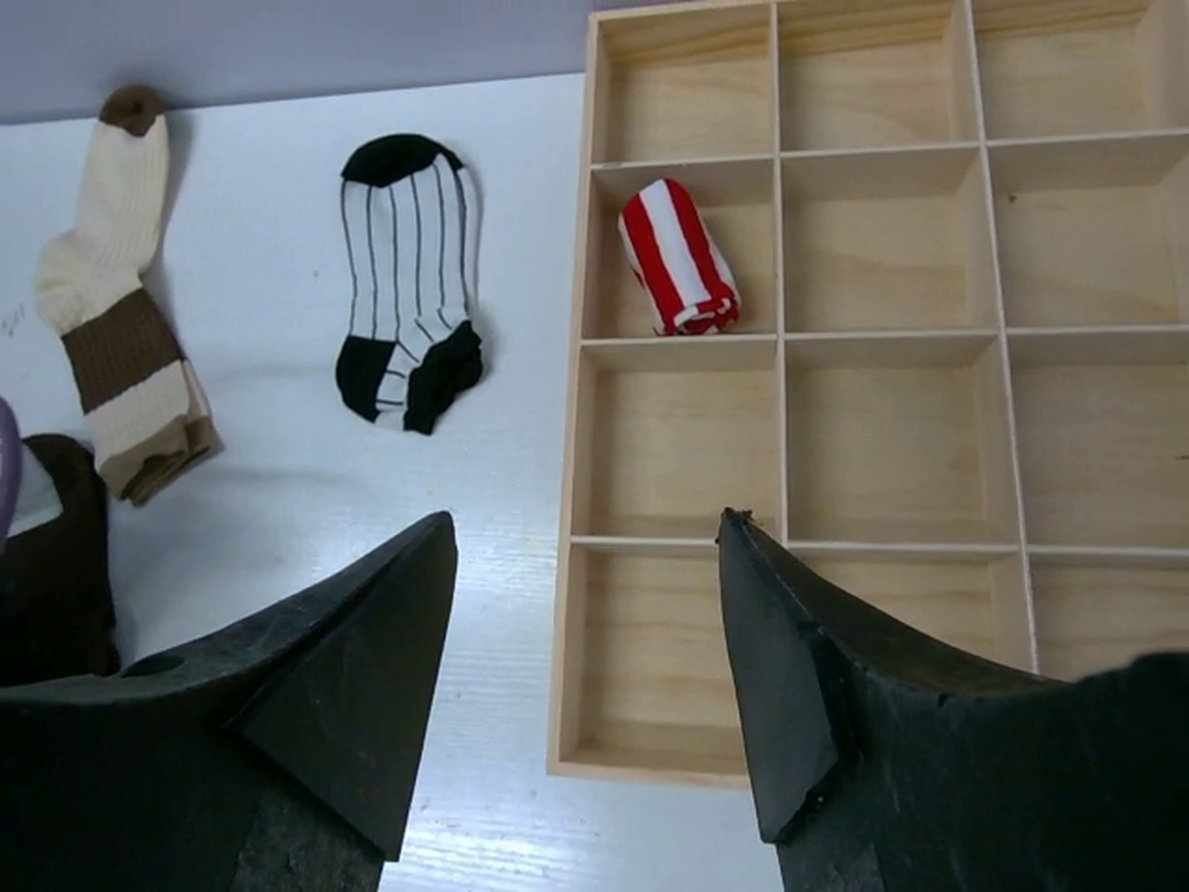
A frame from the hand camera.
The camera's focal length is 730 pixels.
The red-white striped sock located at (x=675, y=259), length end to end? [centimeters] 9.0 centimetres.
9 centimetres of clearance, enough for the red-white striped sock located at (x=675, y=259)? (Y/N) Y.
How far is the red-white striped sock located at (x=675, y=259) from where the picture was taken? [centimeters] 40.2 centimetres.
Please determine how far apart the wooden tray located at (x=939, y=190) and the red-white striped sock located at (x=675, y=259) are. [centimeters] 16.8 centimetres.
